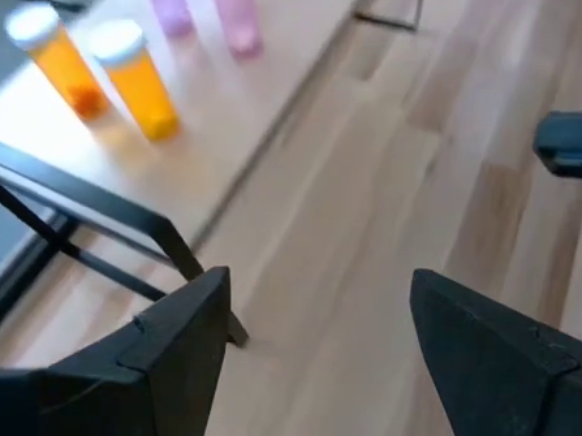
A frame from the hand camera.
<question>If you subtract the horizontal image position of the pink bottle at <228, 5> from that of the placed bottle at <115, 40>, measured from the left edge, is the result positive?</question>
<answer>no</answer>
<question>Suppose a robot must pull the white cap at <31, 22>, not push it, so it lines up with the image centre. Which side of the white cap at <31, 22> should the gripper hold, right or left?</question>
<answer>right</answer>
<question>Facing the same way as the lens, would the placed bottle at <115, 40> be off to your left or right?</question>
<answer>left</answer>
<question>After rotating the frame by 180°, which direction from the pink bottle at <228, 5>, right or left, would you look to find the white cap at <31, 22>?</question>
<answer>right</answer>
